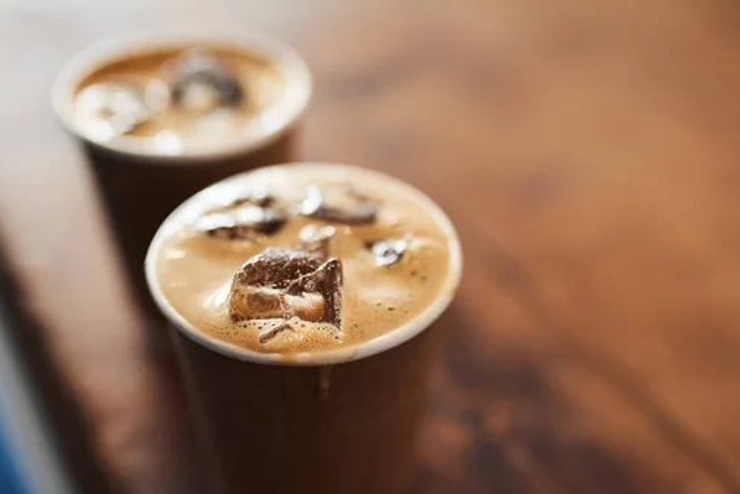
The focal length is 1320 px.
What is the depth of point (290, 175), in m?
0.414
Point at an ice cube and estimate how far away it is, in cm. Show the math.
Position in the image: (243, 219)
Opposite edges: (195, 226), (285, 211)
Span in pixels = sqrt((285 - 195)**2 + (226 - 211)**2) = 91 px
Real span ~ 2.7 cm
Depth = focal length * real span / span in pixels = 1320 * 2.7 / 91 = 39.2 cm
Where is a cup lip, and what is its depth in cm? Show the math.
Position in the image: (318, 355)
Opposite edges: (154, 299), (462, 267)
Span in pixels = sqrt((462 - 154)**2 + (299 - 267)**2) = 310 px
Real span ~ 8.5 cm
Depth = focal length * real span / span in pixels = 1320 * 8.5 / 310 = 36.2 cm
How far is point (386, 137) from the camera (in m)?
0.581
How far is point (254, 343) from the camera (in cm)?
36.0
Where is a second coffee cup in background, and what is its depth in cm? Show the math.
Position in the image: (176, 122)
Opposite edges: (94, 169), (299, 57)
Span in pixels = sqrt((299 - 94)**2 + (169 - 57)**2) = 234 px
Real span ~ 8.2 cm
Depth = focal length * real span / span in pixels = 1320 * 8.2 / 234 = 46.3 cm
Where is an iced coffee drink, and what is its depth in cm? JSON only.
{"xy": [308, 343], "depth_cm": 36.0}
